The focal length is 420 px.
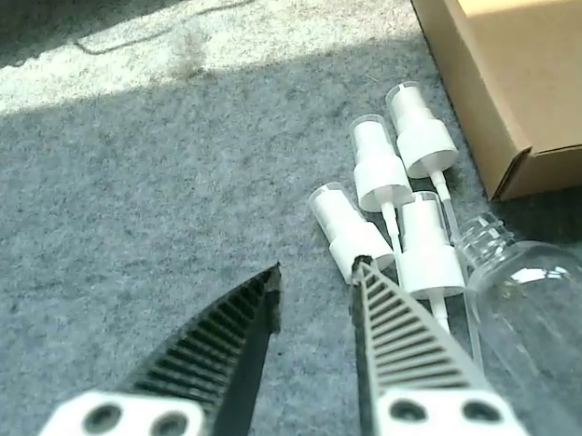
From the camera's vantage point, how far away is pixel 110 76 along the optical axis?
0.848 feet

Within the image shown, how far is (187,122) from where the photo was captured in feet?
0.764

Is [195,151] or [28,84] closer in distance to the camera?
[195,151]

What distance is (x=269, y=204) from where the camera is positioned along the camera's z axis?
0.671 ft

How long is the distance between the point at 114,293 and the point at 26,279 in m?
0.053

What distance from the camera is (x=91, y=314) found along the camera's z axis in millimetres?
204

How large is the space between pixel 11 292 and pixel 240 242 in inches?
4.87

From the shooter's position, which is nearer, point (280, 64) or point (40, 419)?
point (40, 419)

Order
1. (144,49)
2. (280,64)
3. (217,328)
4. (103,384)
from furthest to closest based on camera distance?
1. (144,49)
2. (280,64)
3. (103,384)
4. (217,328)

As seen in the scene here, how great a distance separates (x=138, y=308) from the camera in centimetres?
19.9

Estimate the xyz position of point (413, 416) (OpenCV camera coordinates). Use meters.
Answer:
(0.022, 0.036, 0.077)

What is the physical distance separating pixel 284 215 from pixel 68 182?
0.127 metres

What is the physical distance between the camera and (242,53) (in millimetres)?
242

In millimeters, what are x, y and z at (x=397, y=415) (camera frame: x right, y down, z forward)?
(19, 36, 77)

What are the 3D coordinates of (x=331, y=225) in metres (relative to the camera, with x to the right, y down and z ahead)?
(0.017, 0.003, 0.177)

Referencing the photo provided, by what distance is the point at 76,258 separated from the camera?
216 mm

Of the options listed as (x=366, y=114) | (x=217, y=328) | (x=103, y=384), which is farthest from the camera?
(x=366, y=114)

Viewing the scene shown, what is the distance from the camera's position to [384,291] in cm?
11.8

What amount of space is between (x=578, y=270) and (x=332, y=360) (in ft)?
0.338

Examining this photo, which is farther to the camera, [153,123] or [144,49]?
[144,49]

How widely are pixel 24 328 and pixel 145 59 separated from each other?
16.4 cm

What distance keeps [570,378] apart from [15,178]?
0.947ft

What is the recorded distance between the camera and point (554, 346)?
158 mm
